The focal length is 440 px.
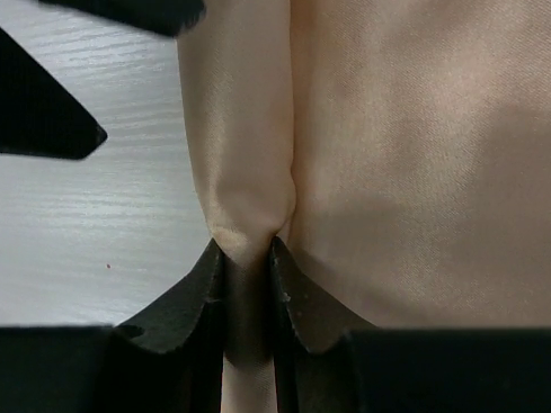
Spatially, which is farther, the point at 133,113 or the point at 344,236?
the point at 133,113

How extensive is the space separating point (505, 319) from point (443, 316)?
1.6 centimetres

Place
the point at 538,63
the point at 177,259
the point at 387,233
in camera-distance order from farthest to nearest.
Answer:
the point at 177,259
the point at 387,233
the point at 538,63

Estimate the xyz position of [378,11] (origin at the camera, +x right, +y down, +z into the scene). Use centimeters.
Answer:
(3.0, -5.8, 13.0)

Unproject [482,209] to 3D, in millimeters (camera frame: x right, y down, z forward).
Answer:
(57, 1, 125)

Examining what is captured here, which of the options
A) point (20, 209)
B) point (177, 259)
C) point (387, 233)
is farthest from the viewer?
point (20, 209)

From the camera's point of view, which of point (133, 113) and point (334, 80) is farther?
point (133, 113)

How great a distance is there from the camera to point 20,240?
22.2cm

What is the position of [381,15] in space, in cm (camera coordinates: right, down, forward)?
(3.1, -5.7, 13.0)

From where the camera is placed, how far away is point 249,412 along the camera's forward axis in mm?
150

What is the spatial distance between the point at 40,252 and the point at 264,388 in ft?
0.45

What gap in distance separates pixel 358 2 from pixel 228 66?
0.150 ft

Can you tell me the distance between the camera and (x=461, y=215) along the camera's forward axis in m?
0.13

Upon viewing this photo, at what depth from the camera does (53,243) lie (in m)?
0.21

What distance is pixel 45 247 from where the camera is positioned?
8.40 inches

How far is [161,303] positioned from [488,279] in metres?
0.09

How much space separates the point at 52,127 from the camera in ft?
0.37

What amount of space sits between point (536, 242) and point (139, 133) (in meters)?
0.14

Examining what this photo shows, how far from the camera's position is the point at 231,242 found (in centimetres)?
12.5

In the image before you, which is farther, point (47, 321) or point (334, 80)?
point (47, 321)

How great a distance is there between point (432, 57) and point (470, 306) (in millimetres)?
72

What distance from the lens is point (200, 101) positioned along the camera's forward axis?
126 millimetres

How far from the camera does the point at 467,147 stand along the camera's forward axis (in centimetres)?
12.5
